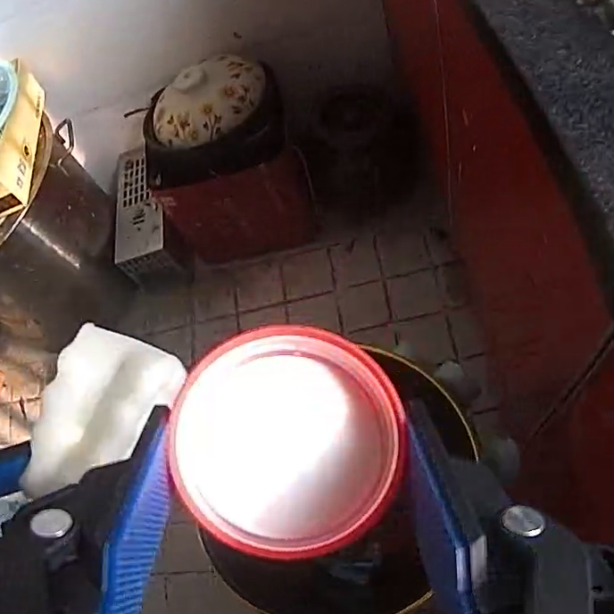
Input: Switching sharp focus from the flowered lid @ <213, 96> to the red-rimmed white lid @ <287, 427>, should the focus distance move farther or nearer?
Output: nearer
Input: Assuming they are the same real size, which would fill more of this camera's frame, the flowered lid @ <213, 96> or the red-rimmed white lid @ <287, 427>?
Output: the red-rimmed white lid
